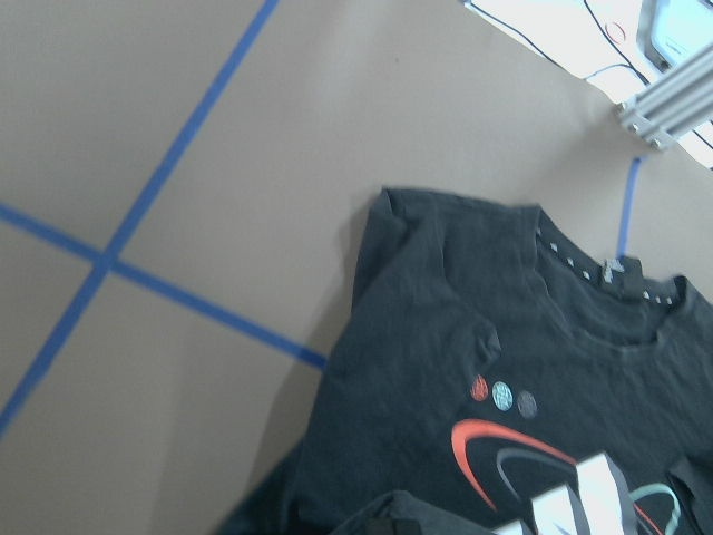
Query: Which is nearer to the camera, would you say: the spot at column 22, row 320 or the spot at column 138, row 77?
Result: spot at column 22, row 320
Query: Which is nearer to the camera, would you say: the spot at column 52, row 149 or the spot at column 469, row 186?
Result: spot at column 52, row 149
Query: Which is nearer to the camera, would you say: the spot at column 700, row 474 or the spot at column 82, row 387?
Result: spot at column 82, row 387
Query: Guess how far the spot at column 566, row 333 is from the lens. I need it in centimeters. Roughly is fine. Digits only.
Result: 45
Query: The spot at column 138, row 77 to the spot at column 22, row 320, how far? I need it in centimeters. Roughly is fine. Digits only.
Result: 19
